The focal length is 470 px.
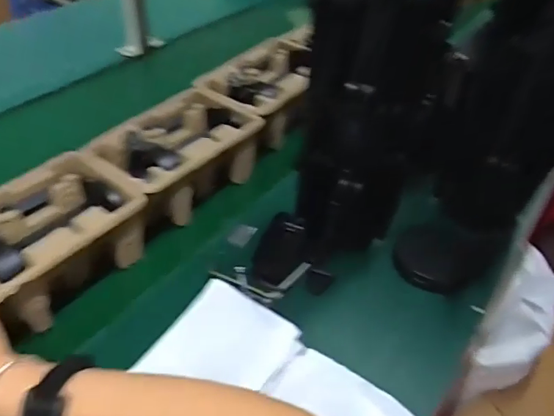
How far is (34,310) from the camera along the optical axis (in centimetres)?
51.2

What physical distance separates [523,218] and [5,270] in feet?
2.228

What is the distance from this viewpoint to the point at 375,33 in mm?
439

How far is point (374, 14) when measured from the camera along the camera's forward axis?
1.407 ft

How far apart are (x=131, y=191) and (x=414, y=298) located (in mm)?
368

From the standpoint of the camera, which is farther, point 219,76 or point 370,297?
point 219,76

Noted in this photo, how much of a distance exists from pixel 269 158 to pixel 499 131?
348mm

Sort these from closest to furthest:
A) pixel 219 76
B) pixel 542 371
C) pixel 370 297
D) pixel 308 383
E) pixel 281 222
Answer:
pixel 308 383
pixel 370 297
pixel 281 222
pixel 219 76
pixel 542 371

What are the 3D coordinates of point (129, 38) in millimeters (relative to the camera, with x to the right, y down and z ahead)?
(-316, -361, 1014)

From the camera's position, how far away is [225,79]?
79.2 cm

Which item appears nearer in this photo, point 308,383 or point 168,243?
point 308,383

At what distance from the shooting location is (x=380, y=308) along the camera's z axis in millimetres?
569

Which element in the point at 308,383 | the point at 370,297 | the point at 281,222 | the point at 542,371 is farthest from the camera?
the point at 542,371

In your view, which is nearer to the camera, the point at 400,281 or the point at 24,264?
the point at 24,264

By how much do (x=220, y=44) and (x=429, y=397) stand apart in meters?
0.916

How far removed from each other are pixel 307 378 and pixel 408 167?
27.0 cm

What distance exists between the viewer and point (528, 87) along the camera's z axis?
53.1 cm

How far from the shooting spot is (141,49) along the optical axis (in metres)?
1.032

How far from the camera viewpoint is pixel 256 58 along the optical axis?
0.839 meters

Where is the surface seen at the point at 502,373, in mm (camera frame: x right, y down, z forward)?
(403, 295, 848)

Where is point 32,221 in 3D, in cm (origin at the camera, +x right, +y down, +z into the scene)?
(-29.1, 1.6, 56.6)

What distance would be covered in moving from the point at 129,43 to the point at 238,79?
1.168 ft

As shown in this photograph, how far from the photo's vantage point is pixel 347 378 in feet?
1.523
